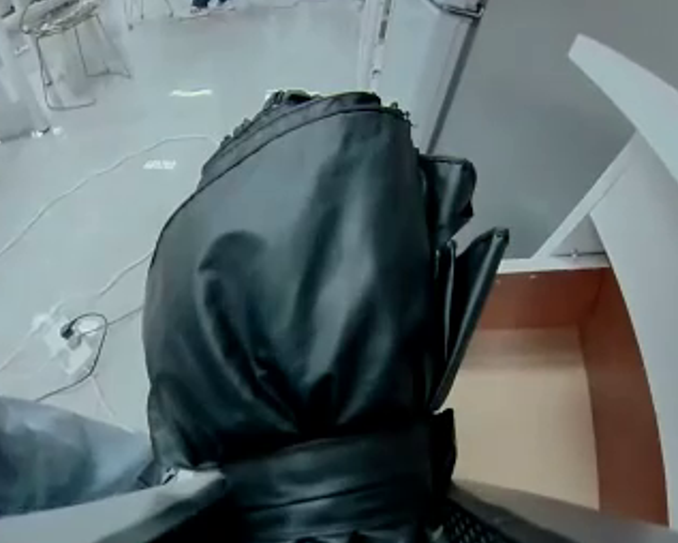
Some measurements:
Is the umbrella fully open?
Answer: No, the umbrella is folded up.
Which of point (x=165, y=383) or point (x=531, y=137) is the shorter distance from the camera?
Answer: point (x=165, y=383)
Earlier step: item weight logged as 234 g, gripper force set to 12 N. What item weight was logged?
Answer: The logged item weight was 234 g.
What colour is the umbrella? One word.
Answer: Black
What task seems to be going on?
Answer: Handling a folded umbrella
What is the direct line distance between point (x=533, y=370) and the black folded umbrella at pixel (x=300, y=323), in cm? A rough figure will do.
Answer: 28cm
